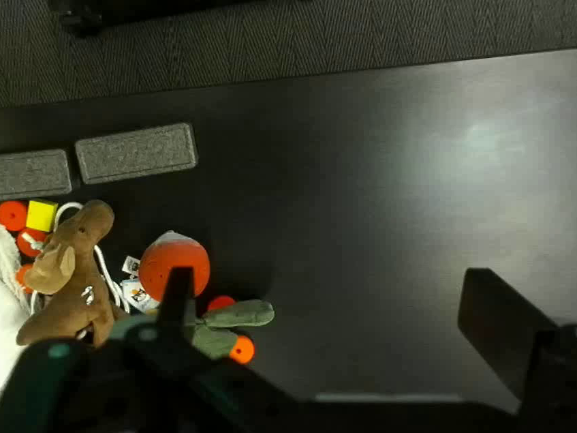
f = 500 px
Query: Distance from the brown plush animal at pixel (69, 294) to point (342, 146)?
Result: about 33.7 cm
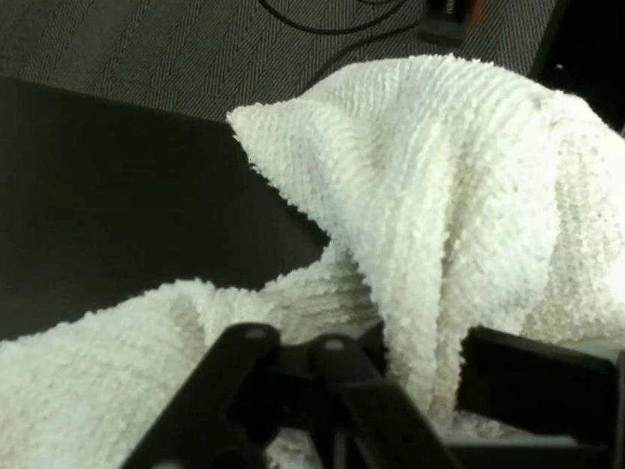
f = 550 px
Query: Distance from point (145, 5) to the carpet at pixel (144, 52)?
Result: about 13.4 cm
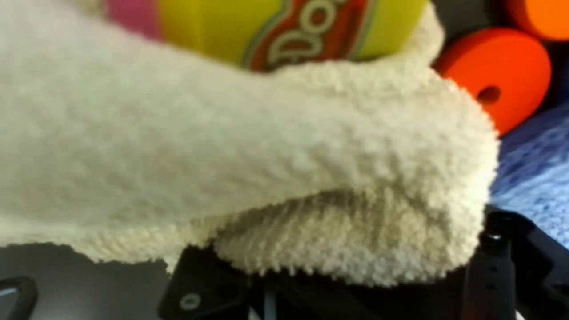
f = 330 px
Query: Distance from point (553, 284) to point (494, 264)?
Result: about 1.9 cm
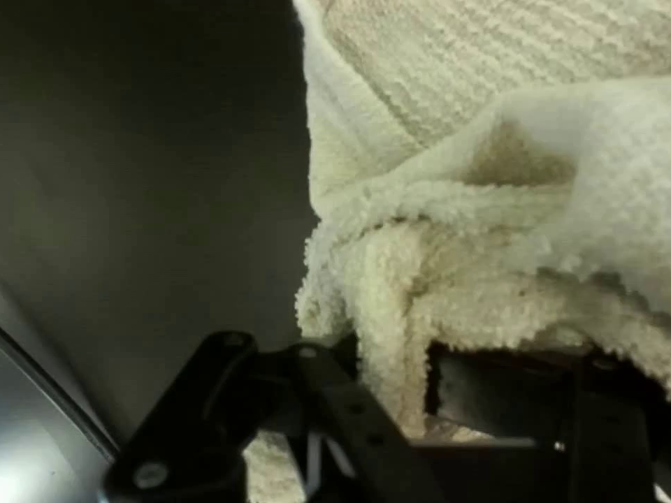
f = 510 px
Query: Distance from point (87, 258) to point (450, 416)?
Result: about 18.1 cm
